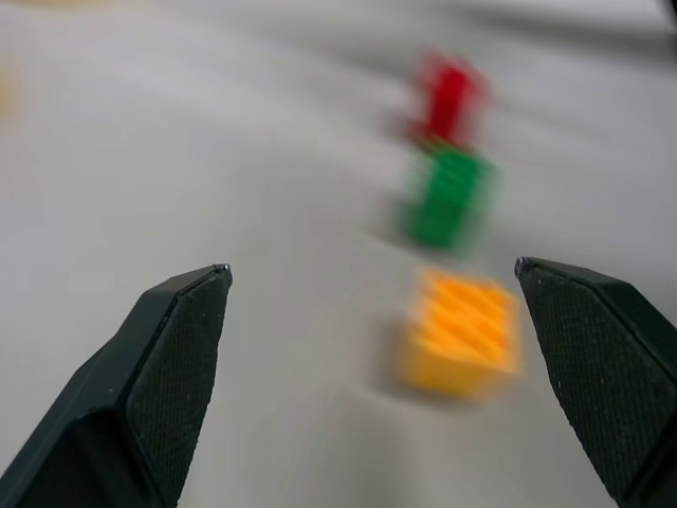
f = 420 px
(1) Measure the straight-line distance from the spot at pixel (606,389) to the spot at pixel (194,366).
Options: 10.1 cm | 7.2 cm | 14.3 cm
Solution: 7.2 cm
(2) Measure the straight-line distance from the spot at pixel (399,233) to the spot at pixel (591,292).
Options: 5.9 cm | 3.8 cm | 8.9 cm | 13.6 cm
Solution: 13.6 cm
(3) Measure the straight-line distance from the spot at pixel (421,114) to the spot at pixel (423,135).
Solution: 1.2 cm.
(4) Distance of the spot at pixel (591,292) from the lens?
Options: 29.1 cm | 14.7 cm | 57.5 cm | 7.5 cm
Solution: 7.5 cm
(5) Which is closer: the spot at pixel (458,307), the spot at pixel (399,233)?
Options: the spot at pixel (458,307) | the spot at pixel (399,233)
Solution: the spot at pixel (458,307)
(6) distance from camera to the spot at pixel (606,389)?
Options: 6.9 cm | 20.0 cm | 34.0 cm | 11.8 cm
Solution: 6.9 cm
